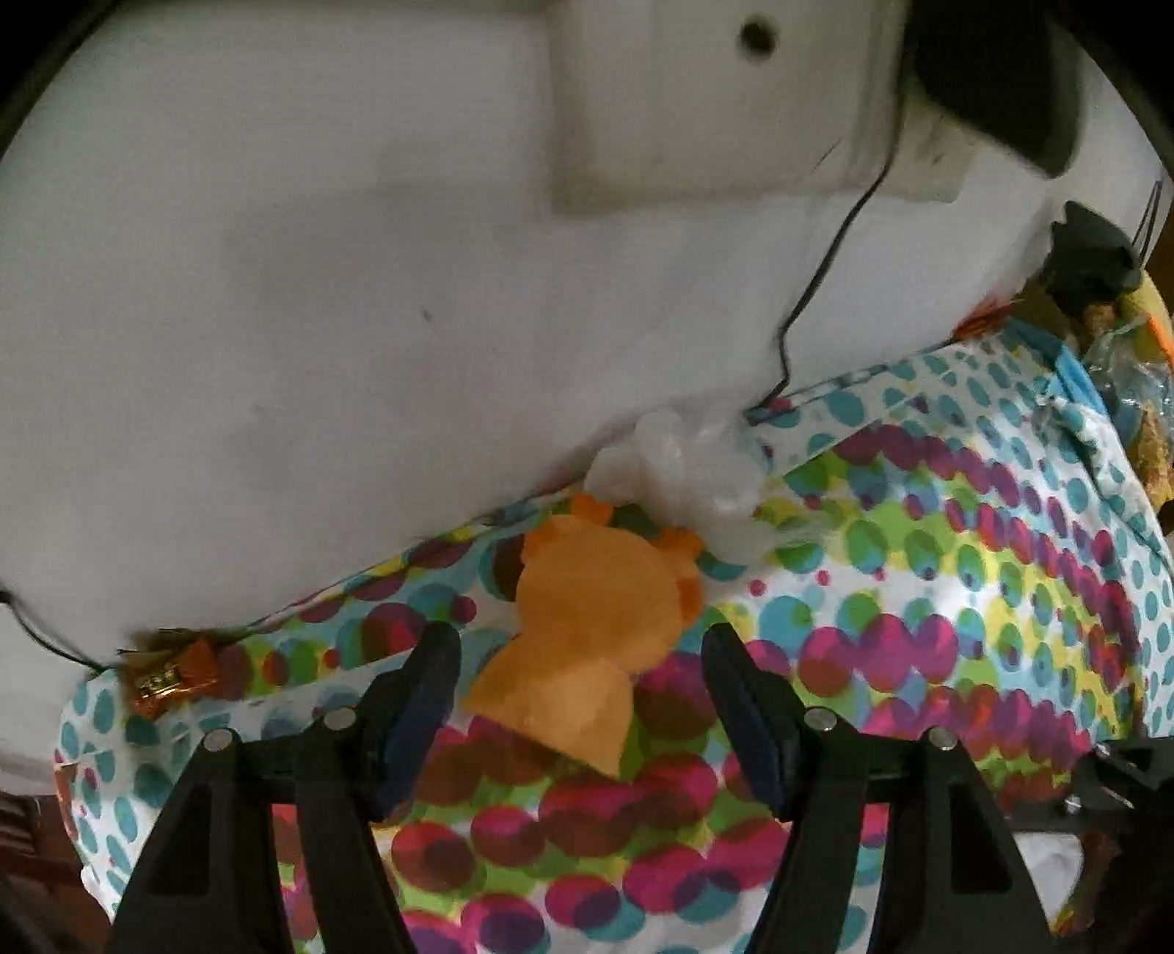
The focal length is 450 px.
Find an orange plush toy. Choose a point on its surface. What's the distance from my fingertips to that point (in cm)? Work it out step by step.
Where the fingertips would meet: at (578, 624), depth ≈ 13.1 cm
Orange plush toy: at (605, 601), depth ≈ 12.5 cm
Ahead = object depth - fingertip depth = 12.5 - 13.1 = -0.6 cm
Right of the fingertips ≈ 0.8 cm
Down from the fingertips ≈ -0.8 cm
Straight-line distance = √(ahead² + right² + down²) = √((-0.6)² + 0.8² + (-0.8)²) = 1.3 cm
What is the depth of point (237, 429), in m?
0.083
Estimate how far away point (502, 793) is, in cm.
13.5
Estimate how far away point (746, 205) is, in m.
0.088
